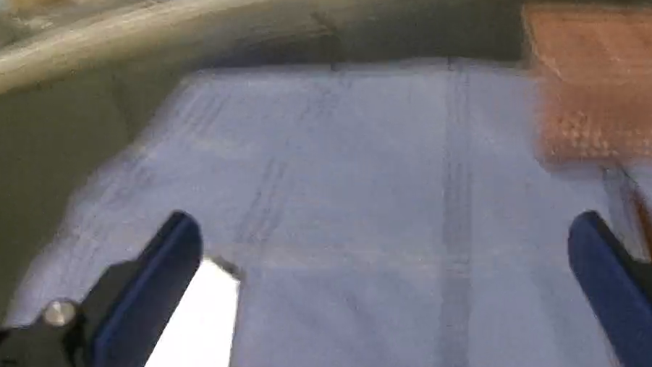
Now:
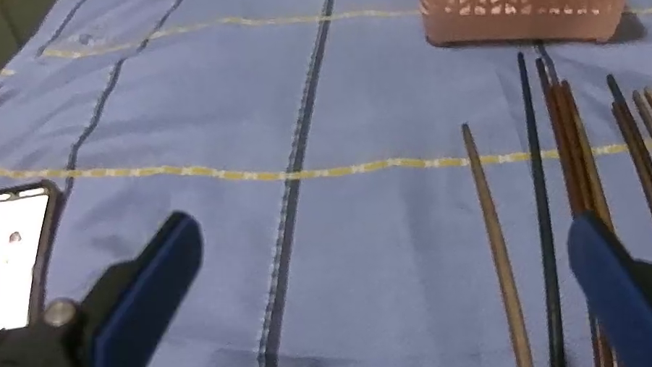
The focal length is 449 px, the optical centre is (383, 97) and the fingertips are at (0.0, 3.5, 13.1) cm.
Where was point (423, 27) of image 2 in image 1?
[534, 150]
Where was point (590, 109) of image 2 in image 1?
out of view
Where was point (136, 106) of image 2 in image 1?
[300, 201]
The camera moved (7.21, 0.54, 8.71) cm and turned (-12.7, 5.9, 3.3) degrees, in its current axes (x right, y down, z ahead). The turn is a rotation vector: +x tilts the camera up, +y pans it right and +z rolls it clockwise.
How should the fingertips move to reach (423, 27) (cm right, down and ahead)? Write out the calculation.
In image 1: (534, 150)
Lens distortion: too large to triangulate
Depth by eye: about 32.0 cm
Right of the camera = (x - centre x) * depth / focal length = (423 - 383) * 32.0 / 449 = 2.9 cm
Down from the camera = (y - centre y) * depth / focal length = (27 - 97) * 32.0 / 449 = -5.0 cm
From the fingertips = (right, down, depth) - fingertips = (2.9, -5.0, 32.0) - (0.0, 3.5, 13.1) = (2.9, -8.5, 18.9) cm
Between the fingers? no
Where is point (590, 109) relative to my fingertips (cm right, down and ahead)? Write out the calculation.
In image 1: out of view, so can't triangulate
Depth by eye: about 26.4 cm
Right of the camera: about 13.1 cm
Down from the camera: about 0.8 cm
From the fingertips = (right, down, depth) - fingertips = (13.1, 0.8, 26.4) - (0.0, 3.5, 13.1) = (13.1, -2.7, 13.3) cm
Between the fingers? no
